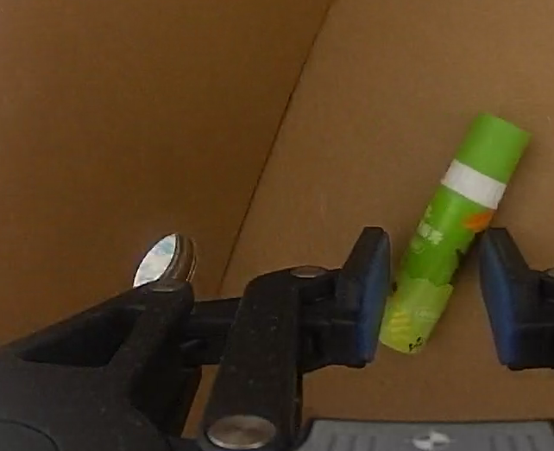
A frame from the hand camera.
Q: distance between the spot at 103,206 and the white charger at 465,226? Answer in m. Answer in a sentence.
I don't see the white charger anywhere in the frame.
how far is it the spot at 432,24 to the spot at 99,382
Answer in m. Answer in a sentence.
The estimated distance from the spot at 99,382 to the spot at 432,24 is 0.12 m.
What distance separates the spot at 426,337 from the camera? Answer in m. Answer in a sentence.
The spot at 426,337 appears at a camera distance of 0.16 m.
